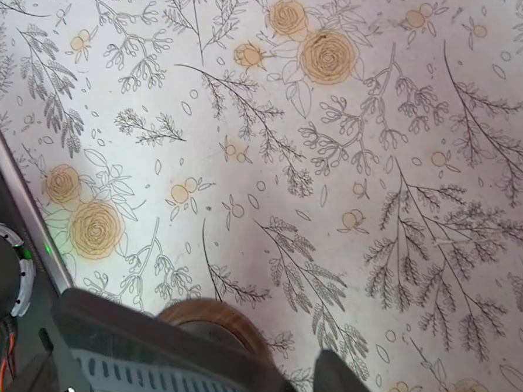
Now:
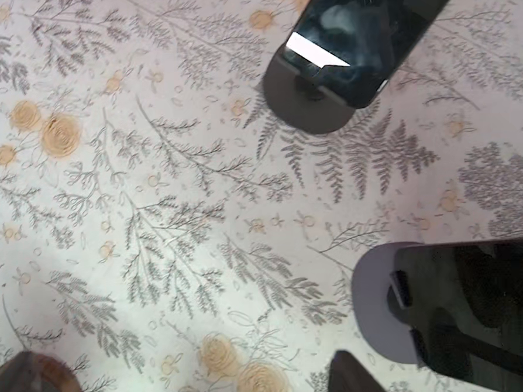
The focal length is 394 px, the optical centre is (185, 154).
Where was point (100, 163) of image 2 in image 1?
[372, 110]
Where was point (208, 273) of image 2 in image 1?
[486, 304]
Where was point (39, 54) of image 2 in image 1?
out of view
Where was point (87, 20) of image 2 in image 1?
out of view
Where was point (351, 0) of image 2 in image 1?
out of view
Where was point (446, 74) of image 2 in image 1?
out of view
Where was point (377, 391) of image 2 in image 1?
on the gripper
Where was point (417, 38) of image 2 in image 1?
out of view
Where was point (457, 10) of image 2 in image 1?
out of view
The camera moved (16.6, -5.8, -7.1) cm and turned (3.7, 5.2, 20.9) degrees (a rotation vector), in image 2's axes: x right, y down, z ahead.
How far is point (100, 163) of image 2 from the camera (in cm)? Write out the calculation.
Same point in image 1: (372, 110)
Lens distortion: small
With the camera's turn undone = (372, 110) rotated by (-3.7, -5.2, -20.9) degrees = (307, 82)
Shift in x = 307 - 100 = 207 px
Pixels from centre = 307 - 185 = 122 px
Depth = (focal length * move right - pixels from centre * move ahead) / shift = (394 * 16.6 - 122 * (-7.1)) / 207 = (6540.4 - (-866.2)) / 207 = 7406.6 / 207 = 35.8 cm
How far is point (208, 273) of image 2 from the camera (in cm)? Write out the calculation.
Same point in image 1: (486, 304)
Lens distortion: small, but non-square pixels can throw off triangulation
Estimated depth: about 32.7 cm
